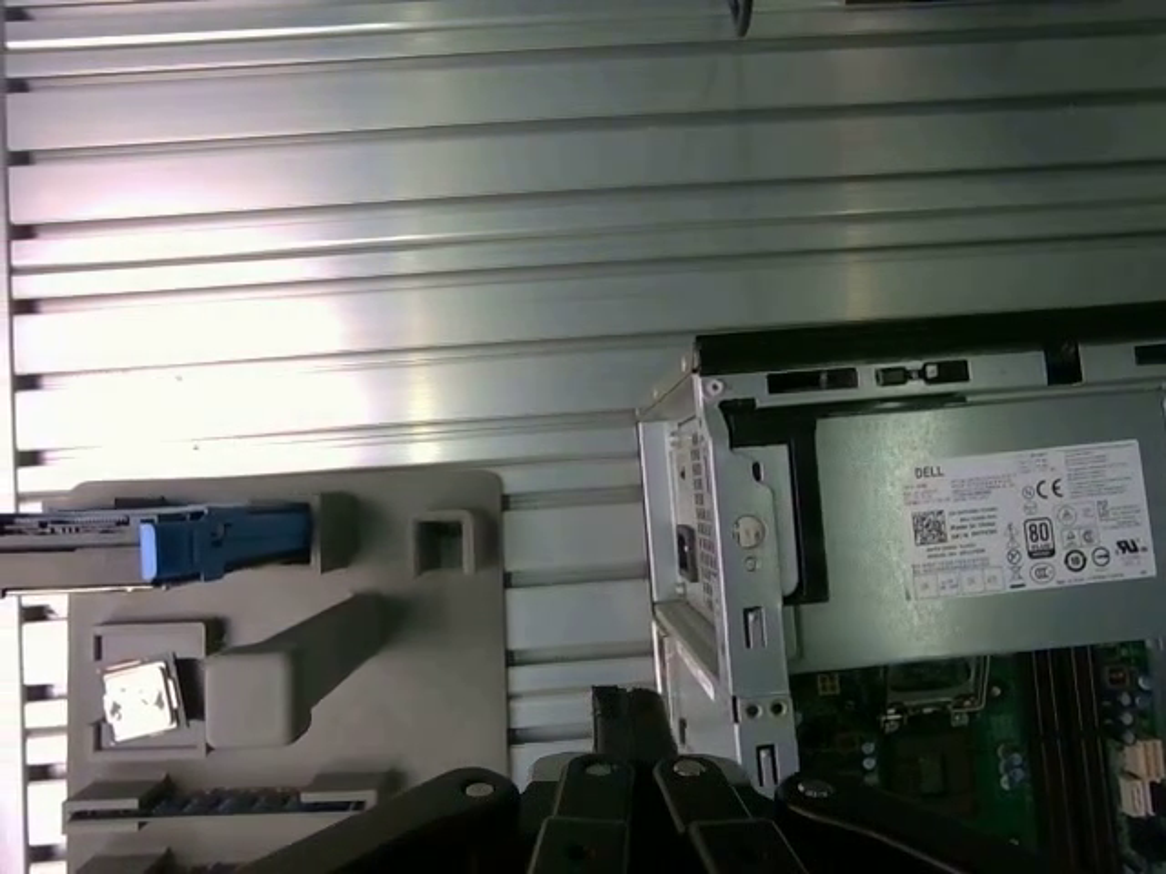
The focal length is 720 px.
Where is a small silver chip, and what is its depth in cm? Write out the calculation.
Position in the image: (139, 700)
Endpoints: (104, 707), (177, 690)
Apparent span = √((177 - 104)² + (707 - 690)²) = 75 px
Actual span ≈ 3.4 cm
Depth = focal length × actual span / apparent span = 720 × 3.4 / 75 = 32.6 cm
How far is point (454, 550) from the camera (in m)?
0.356
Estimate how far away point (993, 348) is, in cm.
21.1
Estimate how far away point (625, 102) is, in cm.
38.7
